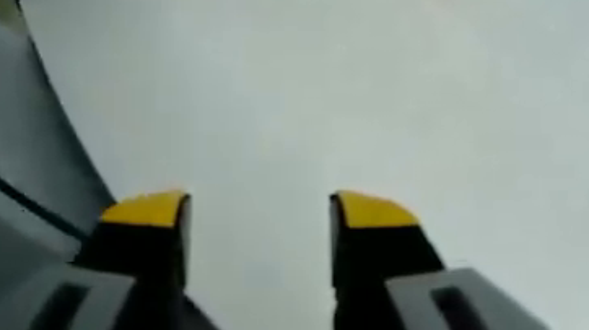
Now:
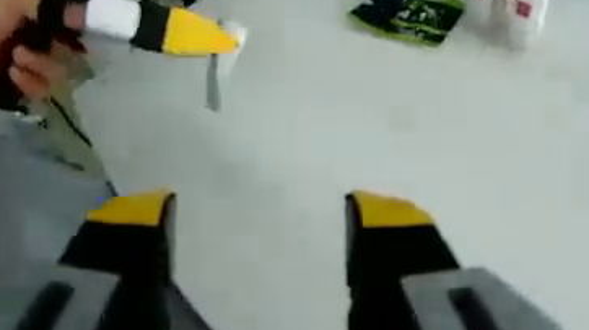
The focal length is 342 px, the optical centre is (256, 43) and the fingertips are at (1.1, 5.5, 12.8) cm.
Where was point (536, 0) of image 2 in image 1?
out of view
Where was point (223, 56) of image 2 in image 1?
out of view
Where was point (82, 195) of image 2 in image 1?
[8, 54]
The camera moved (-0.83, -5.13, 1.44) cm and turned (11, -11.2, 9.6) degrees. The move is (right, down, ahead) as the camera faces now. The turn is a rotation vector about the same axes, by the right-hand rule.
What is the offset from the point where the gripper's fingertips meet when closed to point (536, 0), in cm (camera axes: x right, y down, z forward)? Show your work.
In image 1: out of view, so can't triangulate
Estimated depth ≈ 22.1 cm
Right of the camera ≈ 24.4 cm
Down from the camera ≈ -3.7 cm
Offset = (right, down, depth) − fingertips = (24.4, -3.7, 22.1) − (1.1, 5.5, 12.8) = (23.3, -9.2, 9.3) cm
Between the fingers? no
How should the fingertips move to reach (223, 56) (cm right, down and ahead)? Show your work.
In image 1: out of view, so can't triangulate
Estimated depth ≈ 22.5 cm
Right of the camera = (x − centre x) × depth ÷ focal length = (223 − 256) × 22.5 ÷ 342 = -2.2 cm
Down from the camera = (y − centre y) × depth ÷ focal length = (56 − 43) × 22.5 ÷ 342 = 0.9 cm
Offset = (right, down, depth) − fingertips = (-2.2, 0.9, 22.5) − (1.1, 5.5, 12.8) = (-3.3, -4.6, 9.7) cm
Between the fingers? no
